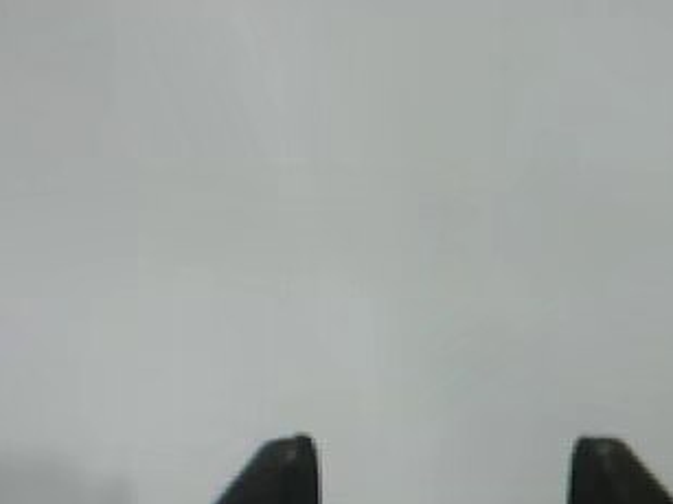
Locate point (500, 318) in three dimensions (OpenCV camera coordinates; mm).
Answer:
(48, 20, 315)

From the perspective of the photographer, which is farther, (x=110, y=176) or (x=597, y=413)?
(x=110, y=176)

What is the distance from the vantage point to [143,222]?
0.334 m

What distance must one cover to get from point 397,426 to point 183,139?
0.117 metres

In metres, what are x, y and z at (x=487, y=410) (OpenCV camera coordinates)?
(0.043, 0.045, 0.302)

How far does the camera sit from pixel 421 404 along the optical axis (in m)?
0.304

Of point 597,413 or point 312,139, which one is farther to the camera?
point 312,139

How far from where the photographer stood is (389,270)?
32.3 cm

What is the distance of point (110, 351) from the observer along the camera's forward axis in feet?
1.036

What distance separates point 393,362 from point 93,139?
12.1 centimetres

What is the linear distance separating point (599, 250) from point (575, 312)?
0.022 metres

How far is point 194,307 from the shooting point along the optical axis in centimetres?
32.1

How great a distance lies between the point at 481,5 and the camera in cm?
36.8

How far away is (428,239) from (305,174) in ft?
0.147

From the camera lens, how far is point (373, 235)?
0.329m

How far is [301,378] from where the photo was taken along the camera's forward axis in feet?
1.015

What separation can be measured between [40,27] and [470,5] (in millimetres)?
145

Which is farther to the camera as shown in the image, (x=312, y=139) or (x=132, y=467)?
(x=312, y=139)

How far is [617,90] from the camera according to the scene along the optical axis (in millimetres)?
350

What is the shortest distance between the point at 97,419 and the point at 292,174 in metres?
0.094

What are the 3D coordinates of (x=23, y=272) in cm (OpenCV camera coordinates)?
(-9.2, 0.6, 32.8)
